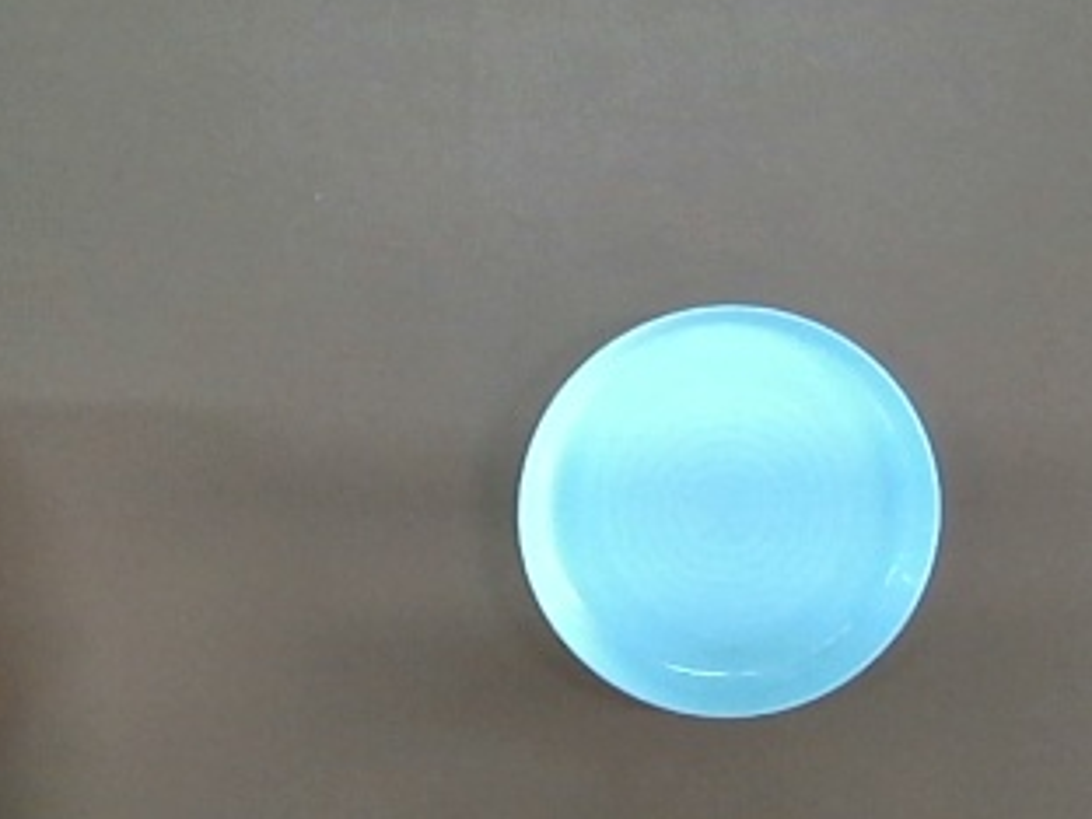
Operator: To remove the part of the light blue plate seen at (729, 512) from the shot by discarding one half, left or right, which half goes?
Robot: right
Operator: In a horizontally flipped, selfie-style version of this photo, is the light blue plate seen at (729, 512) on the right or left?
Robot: left
